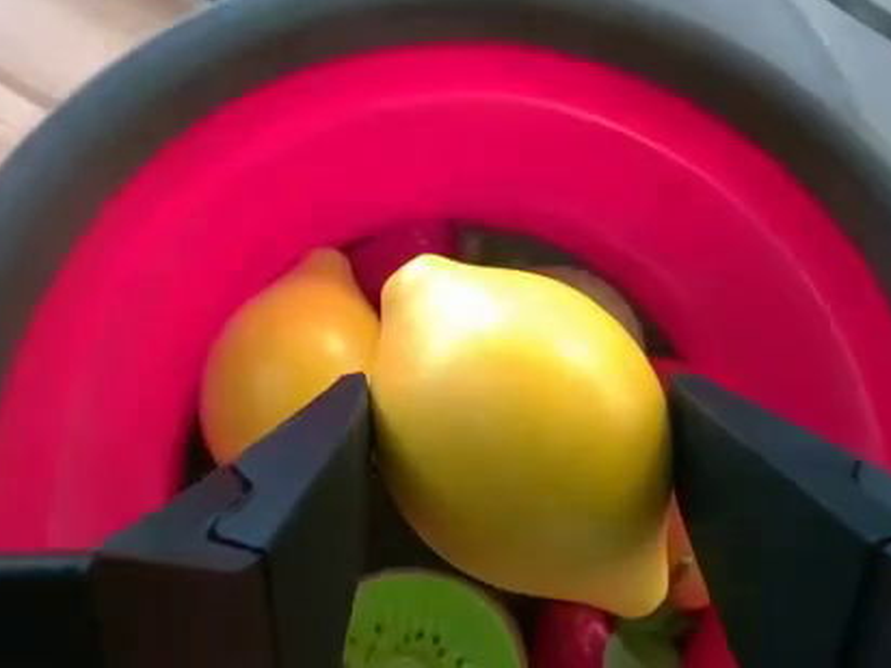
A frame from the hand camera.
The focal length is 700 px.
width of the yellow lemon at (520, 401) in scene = 1.6 inches
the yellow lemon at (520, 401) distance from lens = 3.5 inches
